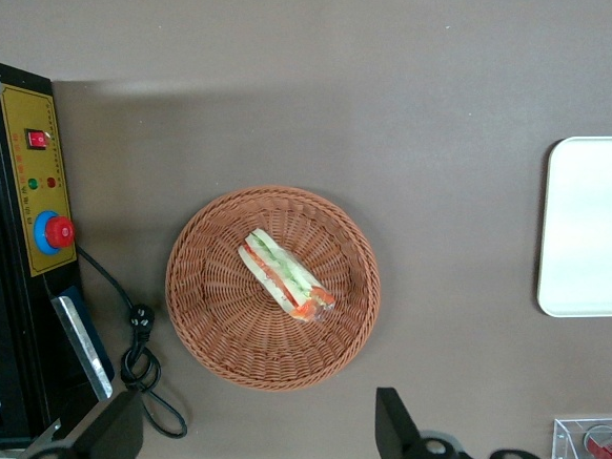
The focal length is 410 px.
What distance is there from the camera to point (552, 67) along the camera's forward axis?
55.1 centimetres

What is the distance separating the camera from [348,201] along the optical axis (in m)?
0.586

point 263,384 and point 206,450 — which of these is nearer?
point 263,384

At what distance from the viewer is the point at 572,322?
1.976 feet

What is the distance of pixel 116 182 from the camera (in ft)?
1.946

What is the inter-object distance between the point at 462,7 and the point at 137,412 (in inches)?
23.83

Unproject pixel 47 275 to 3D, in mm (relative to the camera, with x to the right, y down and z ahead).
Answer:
(-330, 59, 527)

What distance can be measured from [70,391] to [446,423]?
0.553m

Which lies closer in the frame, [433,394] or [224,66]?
[224,66]

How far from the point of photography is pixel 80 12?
0.559 m

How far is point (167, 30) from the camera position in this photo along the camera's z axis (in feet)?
1.837

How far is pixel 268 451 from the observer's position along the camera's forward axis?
65.1 centimetres

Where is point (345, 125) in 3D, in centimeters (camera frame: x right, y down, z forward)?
(5.5, -14.5, 57.1)

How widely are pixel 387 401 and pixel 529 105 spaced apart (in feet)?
1.847

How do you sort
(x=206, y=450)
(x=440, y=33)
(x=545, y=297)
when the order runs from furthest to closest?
(x=206, y=450) > (x=545, y=297) > (x=440, y=33)

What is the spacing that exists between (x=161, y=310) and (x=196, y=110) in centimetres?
29.9

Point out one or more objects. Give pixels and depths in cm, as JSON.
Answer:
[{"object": "sandwich", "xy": [285, 275], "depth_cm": 50.2}, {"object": "tray", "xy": [597, 229], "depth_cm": 57.9}, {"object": "basket", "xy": [261, 376], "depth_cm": 58.1}]

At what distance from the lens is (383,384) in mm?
627
